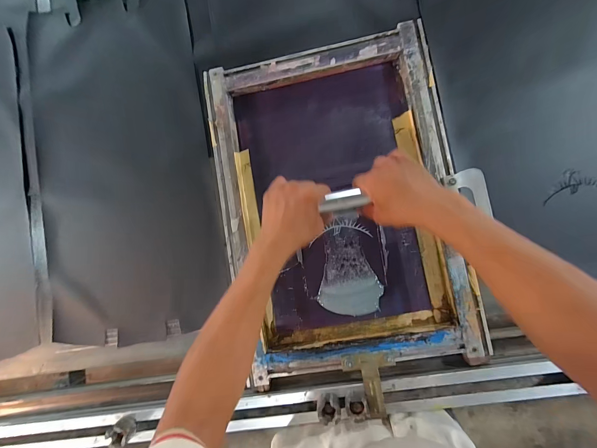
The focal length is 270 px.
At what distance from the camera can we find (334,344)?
0.45 metres

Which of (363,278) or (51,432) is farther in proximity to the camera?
(51,432)

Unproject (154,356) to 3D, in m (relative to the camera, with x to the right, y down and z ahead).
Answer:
(-0.266, 0.246, 0.498)

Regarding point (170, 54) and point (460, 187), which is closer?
point (460, 187)

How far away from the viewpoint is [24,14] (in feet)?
1.92

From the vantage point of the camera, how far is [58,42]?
1.903ft

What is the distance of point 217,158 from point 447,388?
55.5 cm

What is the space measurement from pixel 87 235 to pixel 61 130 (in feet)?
0.73

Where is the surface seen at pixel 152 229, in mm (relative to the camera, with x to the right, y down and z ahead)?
(-293, 10, 541)

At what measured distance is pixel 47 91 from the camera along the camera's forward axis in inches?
22.57

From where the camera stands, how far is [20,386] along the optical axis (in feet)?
4.29

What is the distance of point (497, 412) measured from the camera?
3.743 ft

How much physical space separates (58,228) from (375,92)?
2.221 ft

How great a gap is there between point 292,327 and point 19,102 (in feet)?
2.42

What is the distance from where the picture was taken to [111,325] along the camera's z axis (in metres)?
0.53

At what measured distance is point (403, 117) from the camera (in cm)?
47.8

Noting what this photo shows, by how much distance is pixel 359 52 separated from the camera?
47.1 centimetres

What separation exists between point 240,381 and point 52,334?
481 mm

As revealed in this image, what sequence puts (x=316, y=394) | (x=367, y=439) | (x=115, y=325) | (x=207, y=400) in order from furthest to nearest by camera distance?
(x=115, y=325) → (x=316, y=394) → (x=367, y=439) → (x=207, y=400)

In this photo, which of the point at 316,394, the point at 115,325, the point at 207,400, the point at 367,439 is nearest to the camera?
the point at 207,400

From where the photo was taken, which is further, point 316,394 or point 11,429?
point 11,429

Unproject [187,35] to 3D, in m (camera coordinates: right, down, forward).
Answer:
(-0.221, -0.374, 0.535)

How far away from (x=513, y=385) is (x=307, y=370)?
33.5cm
